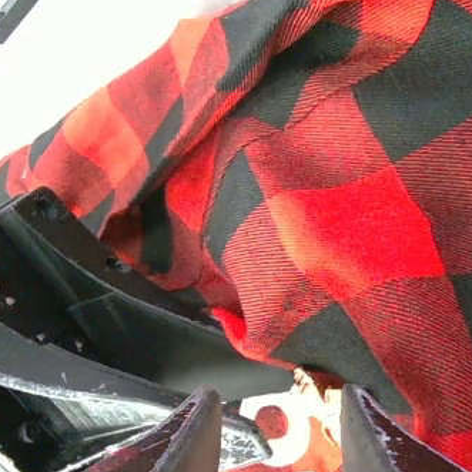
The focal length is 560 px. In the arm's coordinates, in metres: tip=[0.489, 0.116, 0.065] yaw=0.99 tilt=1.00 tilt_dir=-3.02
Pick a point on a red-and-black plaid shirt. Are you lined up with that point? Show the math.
Red-and-black plaid shirt: pixel (457, 193)
Spot straight below the gripper: (336, 379)
Offset right in the picture ~ 0.027 m
Offset up in the picture ~ 0.054 m
Picture right, in the arm's axes = (cos(yaw), sin(yaw)) = (cos(0.99), sin(0.99)) = (0.549, 0.836)
Picture up, in the arm's axes = (-sin(yaw), cos(yaw)) = (-0.836, 0.549)
Move = offset right * picture right + offset up * picture up = 0.027 * (0.549, 0.836) + 0.054 * (-0.836, 0.549) = (-0.030, 0.052) m
Target = tip + move = (0.489, 0.116) + (-0.030, 0.052) = (0.459, 0.168) m
Distance to move = sqrt((-0.030)**2 + 0.052**2) = 0.060 m
Lined up (within 0.02 m)? 0.060 >= 0.02, so no
